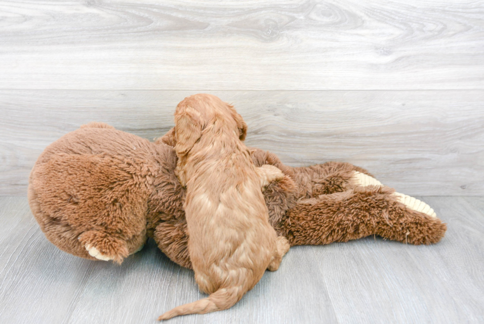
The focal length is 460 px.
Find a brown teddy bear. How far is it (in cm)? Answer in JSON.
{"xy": [149, 197], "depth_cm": 69.3}
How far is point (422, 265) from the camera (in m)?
0.733
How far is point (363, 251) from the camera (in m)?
0.768
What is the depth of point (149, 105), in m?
0.837
